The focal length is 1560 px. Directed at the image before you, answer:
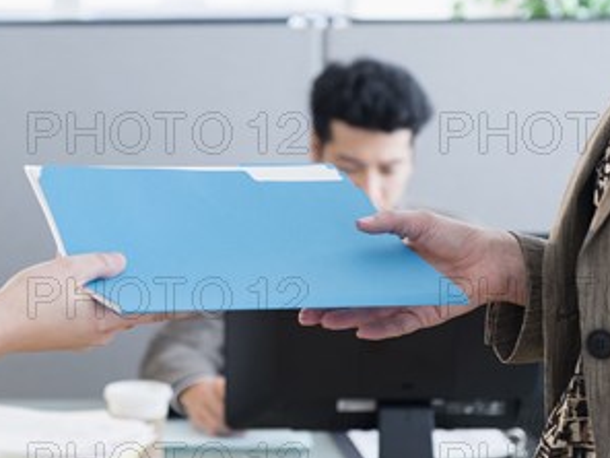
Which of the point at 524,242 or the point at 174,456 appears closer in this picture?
the point at 524,242

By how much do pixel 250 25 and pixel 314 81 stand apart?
157mm

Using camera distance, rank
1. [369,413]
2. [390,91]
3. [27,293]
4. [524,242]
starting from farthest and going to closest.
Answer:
[390,91] → [369,413] → [524,242] → [27,293]

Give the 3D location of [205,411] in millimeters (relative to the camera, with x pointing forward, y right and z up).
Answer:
(2537, -162, -296)

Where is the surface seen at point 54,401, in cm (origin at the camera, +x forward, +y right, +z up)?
(277, -45, -31)

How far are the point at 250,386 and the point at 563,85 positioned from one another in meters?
0.96

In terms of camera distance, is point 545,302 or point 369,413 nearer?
point 545,302

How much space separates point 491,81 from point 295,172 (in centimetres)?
135

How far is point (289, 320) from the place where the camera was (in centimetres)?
230

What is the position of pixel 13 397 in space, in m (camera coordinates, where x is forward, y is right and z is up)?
(2.89, -0.54, -0.31)

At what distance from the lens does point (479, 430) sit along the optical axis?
2.50 metres

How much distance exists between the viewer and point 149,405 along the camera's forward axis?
2.50 metres

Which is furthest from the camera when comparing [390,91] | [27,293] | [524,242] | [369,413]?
[390,91]

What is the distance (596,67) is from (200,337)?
0.90m

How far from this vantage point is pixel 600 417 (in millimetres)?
1302

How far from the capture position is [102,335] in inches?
54.5

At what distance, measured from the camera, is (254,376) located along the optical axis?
2.34 m

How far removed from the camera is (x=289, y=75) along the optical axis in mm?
2882

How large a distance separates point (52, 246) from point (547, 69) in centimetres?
98

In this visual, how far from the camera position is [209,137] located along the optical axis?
2.88 meters

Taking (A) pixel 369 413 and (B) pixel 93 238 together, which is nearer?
(B) pixel 93 238

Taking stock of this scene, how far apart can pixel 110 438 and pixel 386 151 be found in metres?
0.83

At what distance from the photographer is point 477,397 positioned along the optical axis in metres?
2.37
